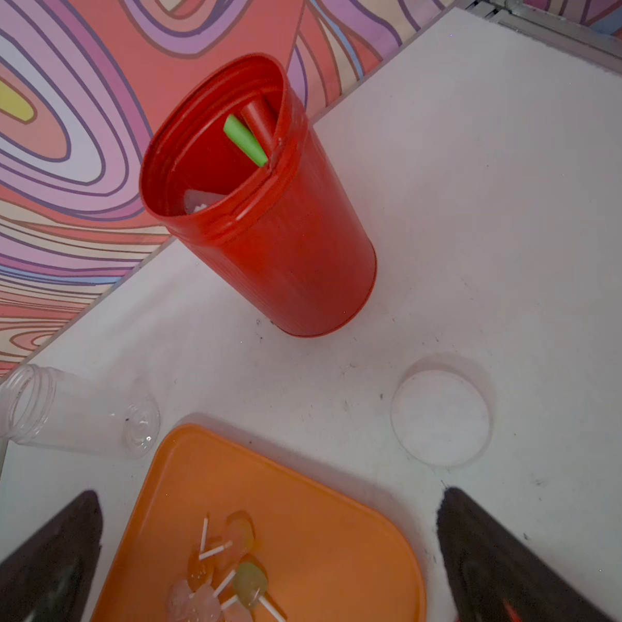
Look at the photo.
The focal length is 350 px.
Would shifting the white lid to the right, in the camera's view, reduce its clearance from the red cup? no
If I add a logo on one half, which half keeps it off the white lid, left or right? left
